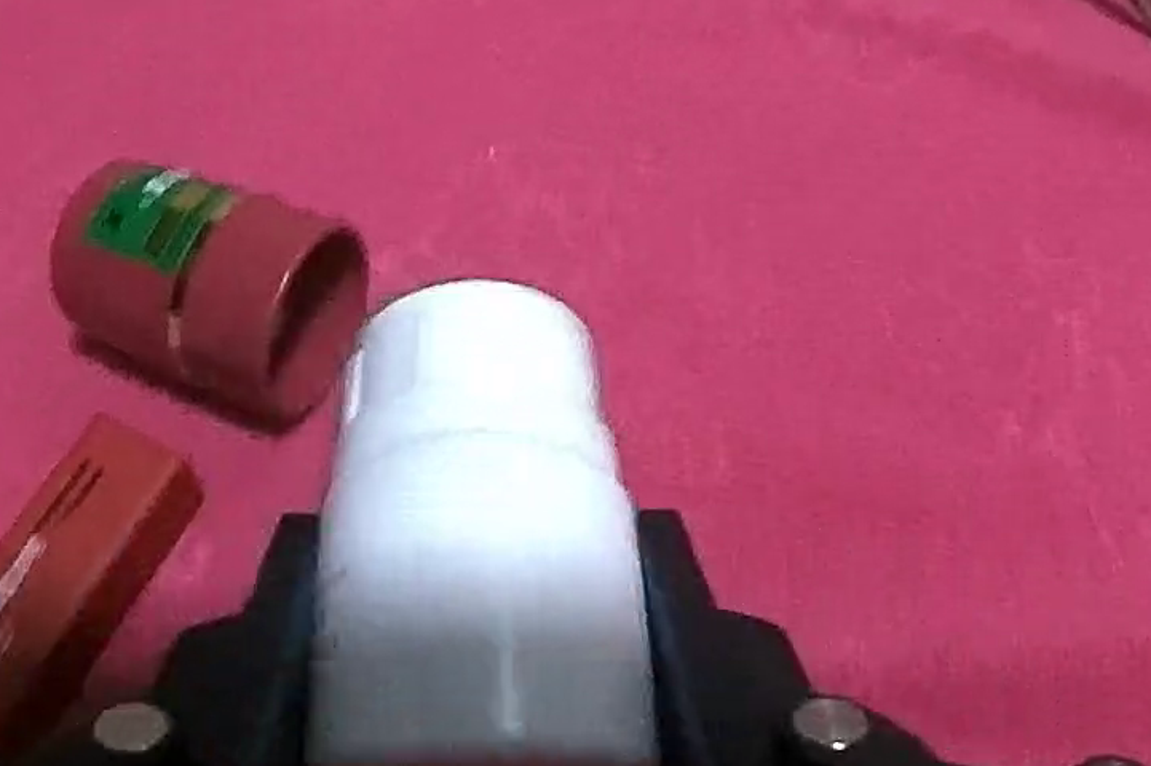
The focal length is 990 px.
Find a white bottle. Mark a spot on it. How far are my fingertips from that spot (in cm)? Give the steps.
Where the fingertips would meet: at (485, 552), depth ≈ 12.9 cm
White bottle: at (482, 685), depth ≈ 8.3 cm
Ahead = object depth - fingertip depth = 8.3 - 12.9 = -4.6 cm
Right of the fingertips ≈ -0.1 cm
Down from the fingertips ≈ 0.0 cm
Total distance = sqrt(ahead^2 + right^2 + down^2) = sqrt((-4.6)^2 + (-0.1)^2 + 0.0^2) = 4.6 cm
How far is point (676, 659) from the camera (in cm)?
9.0
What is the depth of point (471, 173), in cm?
17.4
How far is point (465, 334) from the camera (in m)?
0.116
